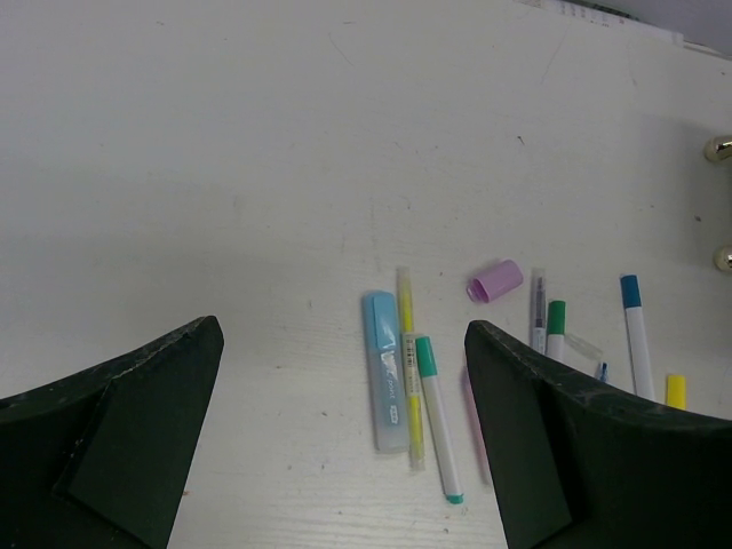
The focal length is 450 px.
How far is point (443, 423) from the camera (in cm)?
33.6
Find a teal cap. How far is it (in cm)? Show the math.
Pixel: (557, 308)
Endpoints: (555, 334), (557, 301)
Apparent size = √((557 − 555)² + (334 − 301)²) = 33 px
Actual size ≈ 2.9 cm
Distance = focal length × actual size / apparent size = 450 × 2.9 / 33 = 39.5 cm
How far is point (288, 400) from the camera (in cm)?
32.2
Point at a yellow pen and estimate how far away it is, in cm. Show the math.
Pixel: (403, 273)
Endpoints: (403, 267), (418, 469)
Apparent size = √((418 − 403)² + (469 − 267)²) = 203 px
Actual size ≈ 15.4 cm
Distance = focal length × actual size / apparent size = 450 × 15.4 / 203 = 34.1 cm
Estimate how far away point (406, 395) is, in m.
0.338
